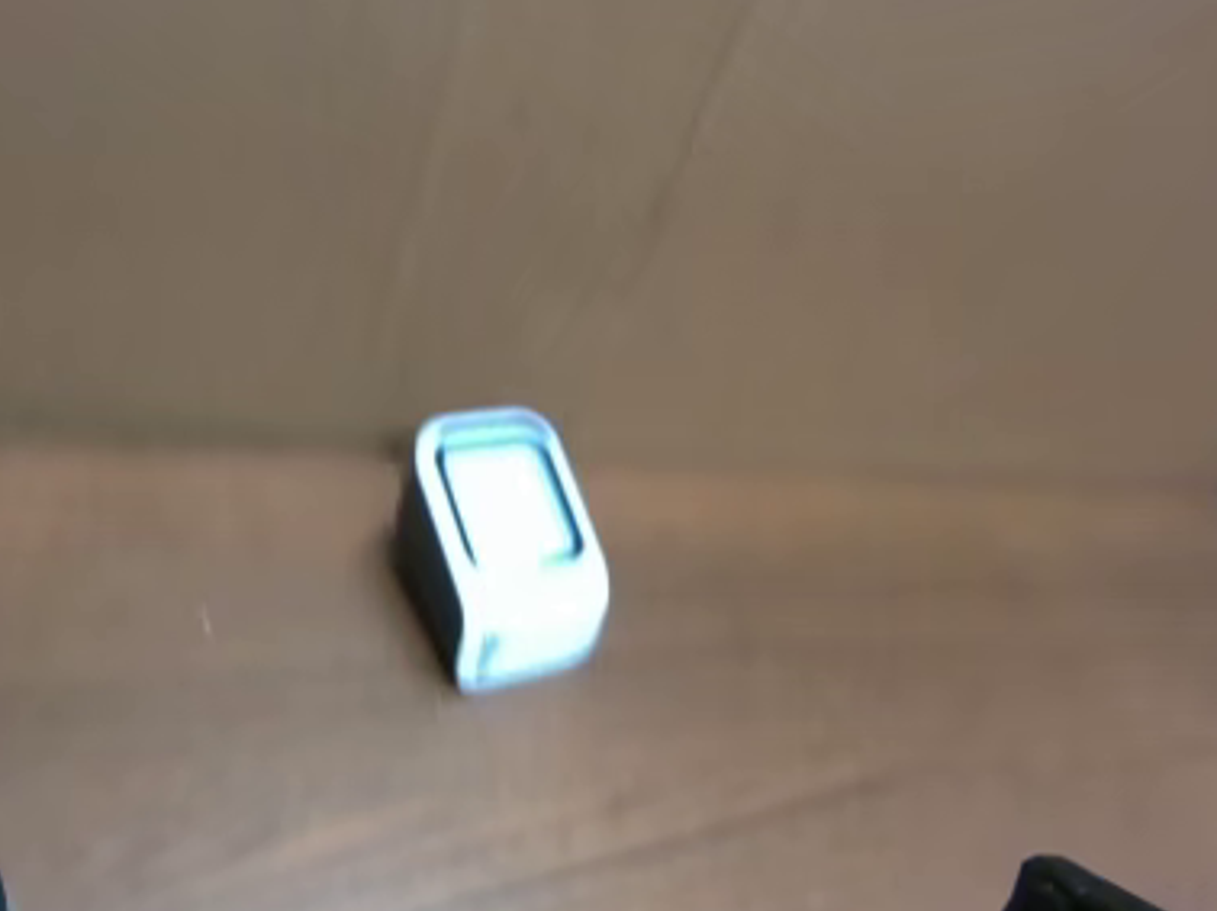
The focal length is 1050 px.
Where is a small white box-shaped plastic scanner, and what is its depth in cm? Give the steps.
Location: (497, 545)
Edge pixels: (451, 413), (538, 675)
Apparent size = √((538 - 451)² + (675 - 413)²) = 276 px
Actual size ≈ 15.0 cm
Depth = focal length · actual size / apparent size = 1050 · 15.0 / 276 = 57.1 cm
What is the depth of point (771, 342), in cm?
68.7
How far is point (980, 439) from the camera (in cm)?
81.0
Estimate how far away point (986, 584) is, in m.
0.751
